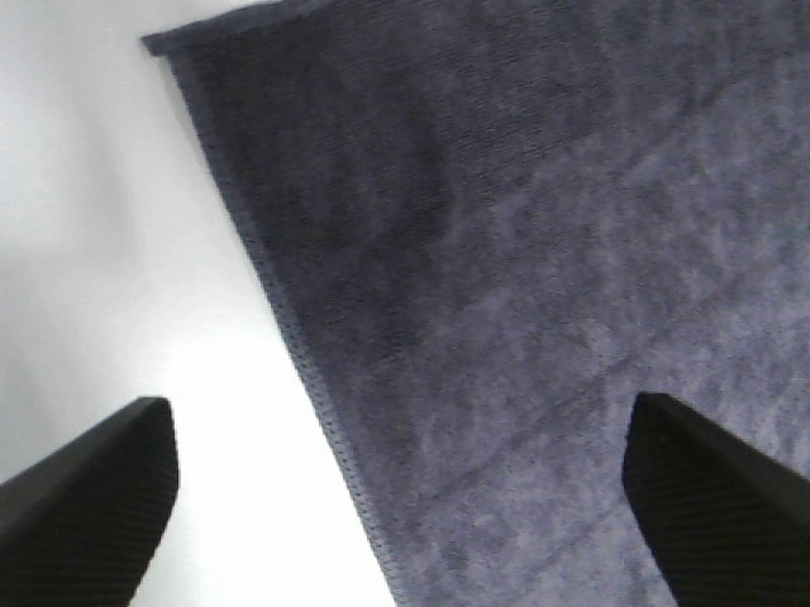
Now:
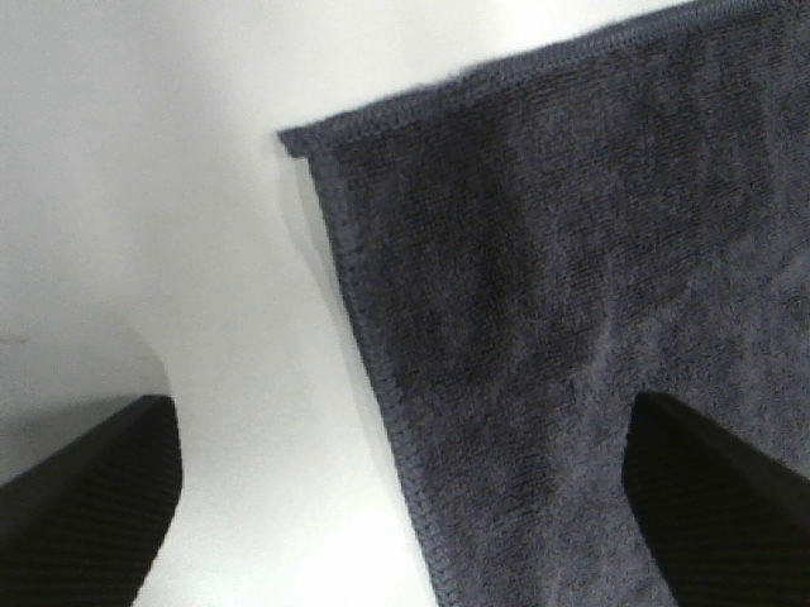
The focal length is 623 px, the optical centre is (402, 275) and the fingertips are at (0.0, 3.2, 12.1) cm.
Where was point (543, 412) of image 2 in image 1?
[402, 277]
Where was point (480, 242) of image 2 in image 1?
[329, 130]
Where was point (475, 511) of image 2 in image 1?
[347, 356]
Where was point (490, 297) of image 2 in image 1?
[343, 178]
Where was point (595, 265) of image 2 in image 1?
[439, 154]
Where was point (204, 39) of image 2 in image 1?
out of view
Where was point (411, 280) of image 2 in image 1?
[269, 159]
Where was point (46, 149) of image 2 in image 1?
out of view
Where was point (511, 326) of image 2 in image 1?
[366, 203]
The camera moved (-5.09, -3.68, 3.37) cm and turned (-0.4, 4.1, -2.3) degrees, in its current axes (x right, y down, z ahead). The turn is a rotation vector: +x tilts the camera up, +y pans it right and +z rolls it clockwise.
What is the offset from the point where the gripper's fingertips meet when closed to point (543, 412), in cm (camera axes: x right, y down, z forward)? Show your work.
Match in image 1: (402, 277)
Lens distortion: small
With the camera's turn undone = (402, 277) rotated by (0.4, -4.1, 2.3) degrees = (357, 272)
Parallax in x = 357 - 543 = -186 px
Pixels from centre = 357 - 402 = -45 px
Depth = (focal length × move right - pixels from centre × move ahead) / parallax = (623 × (-5.09) - (-45) × 3.37) / (-186) = (-3171.07 - (-151.65)) / (-186) = -3019.42 / (-186) = 16.2 cm
Right of the camera = (x - centre x) × depth / focal length = (543 - 402) × 16.2 / 623 = 3.7 cm
Down from the camera = (y - centre y) × depth / focal length = (412 - 275) × 16.2 / 623 = 3.6 cm
Offset = (right, down, depth) - fingertips = (3.7, 3.6, 16.2) - (0.0, 3.2, 12.1) = (3.7, 0.4, 4.1) cm
Between the fingers? no
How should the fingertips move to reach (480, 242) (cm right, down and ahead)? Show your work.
Match in image 1: (329, 130)
Lens distortion: small
With the camera's turn undone = (329, 130) rotated by (0.4, -4.1, 2.3) degrees = (289, 120)
Parallax in x = 289 - 480 = -191 px
Pixels from centre = 289 - 402 = -113 px
Depth = (focal length × move right - pixels from centre × move ahead) / parallax = (623 × (-5.09) - (-113) × 3.37) / (-191) = (-3171.07 - (-380.81)) / (-191) = -2790.26 / (-191) = 14.6 cm
Right of the camera = (x - centre x) × depth / focal length = (480 - 402) × 14.6 / 623 = 1.8 cm
Down from the camera = (y - centre y) × depth / focal length = (242 - 275) × 14.6 / 623 = -0.8 cm
Offset = (right, down, depth) - fingertips = (1.8, -0.8, 14.6) - (0.0, 3.2, 12.1) = (1.8, -4.0, 2.5) cm
Between the fingers? no
